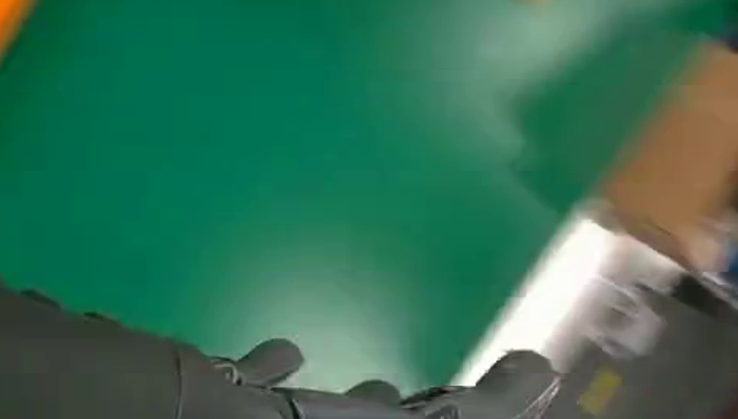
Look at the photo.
**Looking at this photo, what's the depth of the spot at (534, 291) (centimetres)? Leave out the unit.**
79.8

**Checking: how far is the spot at (610, 27) from my camera right now (centimetres)? Leave out the unit.**
61.9

**Is the spot at (13, 250) at a shallower depth than the spot at (258, 168)?**
Yes.

**From this vantage point, how far off is the spot at (512, 328) (centimetres)? Leave out the unit.**
80.0

**Which is closer to the camera if you compare the spot at (647, 128) and the spot at (623, 375)?**
spot at (647, 128)

**Estimate, in the real 3D scene, the distance from the spot at (623, 375) to the spot at (512, 328). (Unit: centimetres) Leave out the unit.**
26.9

**Kindly provide the distance between the spot at (258, 168) and the spot at (610, 27). (Unit: centimetres) Leave out the unit.**
38.2

